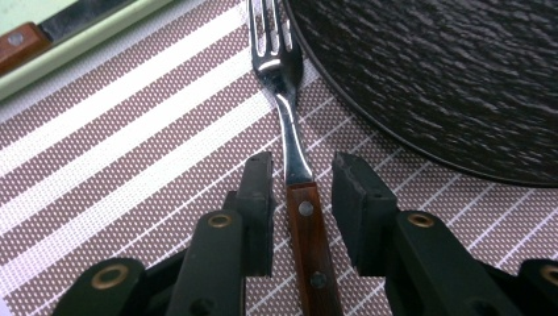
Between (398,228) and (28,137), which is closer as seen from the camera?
(398,228)

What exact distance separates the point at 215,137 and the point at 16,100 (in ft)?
0.304

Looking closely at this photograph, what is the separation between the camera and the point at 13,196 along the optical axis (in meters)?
0.121

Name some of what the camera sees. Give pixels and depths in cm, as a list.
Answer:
- wood-handled steel fork (296, 178): 9.9 cm

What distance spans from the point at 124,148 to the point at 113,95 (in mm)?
26

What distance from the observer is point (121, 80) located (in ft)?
0.439

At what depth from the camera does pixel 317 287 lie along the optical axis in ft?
0.293

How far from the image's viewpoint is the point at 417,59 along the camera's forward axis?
12.8 centimetres

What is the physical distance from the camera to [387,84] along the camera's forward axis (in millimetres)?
120

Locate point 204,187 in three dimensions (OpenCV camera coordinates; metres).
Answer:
(-0.032, 0.013, 0.124)

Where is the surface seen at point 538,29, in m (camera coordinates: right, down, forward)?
(0.124, -0.061, 0.136)

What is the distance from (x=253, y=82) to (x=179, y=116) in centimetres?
3.8

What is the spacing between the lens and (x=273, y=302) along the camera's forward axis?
0.378 ft

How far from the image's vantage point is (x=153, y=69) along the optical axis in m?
0.136

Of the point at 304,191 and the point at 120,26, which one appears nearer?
the point at 304,191

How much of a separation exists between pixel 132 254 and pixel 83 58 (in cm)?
9.5

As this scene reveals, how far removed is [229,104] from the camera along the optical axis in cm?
13.3

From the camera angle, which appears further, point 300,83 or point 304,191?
point 300,83
